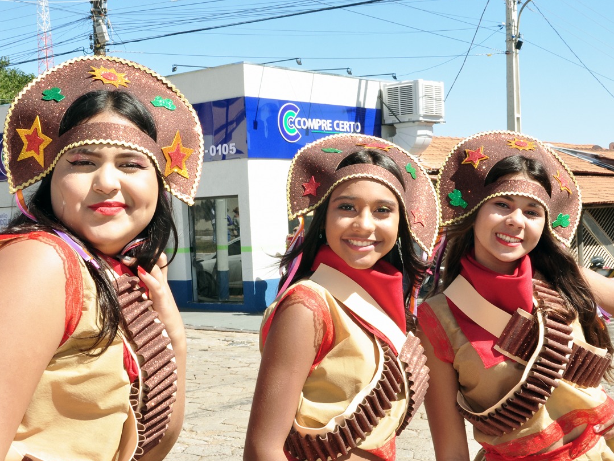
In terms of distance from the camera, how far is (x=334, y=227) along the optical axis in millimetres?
2291

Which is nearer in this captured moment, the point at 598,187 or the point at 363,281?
the point at 363,281

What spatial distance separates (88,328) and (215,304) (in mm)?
15292

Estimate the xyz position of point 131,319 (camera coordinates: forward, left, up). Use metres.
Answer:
(1.81, 0.41, -0.21)

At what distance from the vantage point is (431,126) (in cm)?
1804

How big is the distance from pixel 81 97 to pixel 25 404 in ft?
2.41

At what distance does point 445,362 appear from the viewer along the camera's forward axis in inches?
99.8

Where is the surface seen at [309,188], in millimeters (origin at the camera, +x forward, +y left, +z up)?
(2402, -9, 129)

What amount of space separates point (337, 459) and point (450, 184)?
1.14 meters

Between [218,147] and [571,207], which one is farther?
[218,147]

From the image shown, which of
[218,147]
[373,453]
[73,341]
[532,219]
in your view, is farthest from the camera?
[218,147]

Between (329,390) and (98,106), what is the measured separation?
0.95m

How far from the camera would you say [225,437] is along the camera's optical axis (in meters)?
6.37

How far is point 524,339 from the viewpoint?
2523 millimetres

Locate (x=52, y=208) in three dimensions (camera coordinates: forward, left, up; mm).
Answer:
(1804, 583, 50)

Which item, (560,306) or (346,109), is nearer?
(560,306)

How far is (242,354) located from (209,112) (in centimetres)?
704

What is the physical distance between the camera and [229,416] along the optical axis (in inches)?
279

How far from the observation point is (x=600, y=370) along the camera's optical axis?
8.59 feet

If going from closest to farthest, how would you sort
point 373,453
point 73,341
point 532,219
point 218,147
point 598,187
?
1. point 73,341
2. point 373,453
3. point 532,219
4. point 218,147
5. point 598,187

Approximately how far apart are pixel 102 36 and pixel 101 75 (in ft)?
56.2

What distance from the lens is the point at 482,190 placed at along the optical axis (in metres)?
2.71

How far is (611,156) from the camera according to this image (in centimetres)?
2611
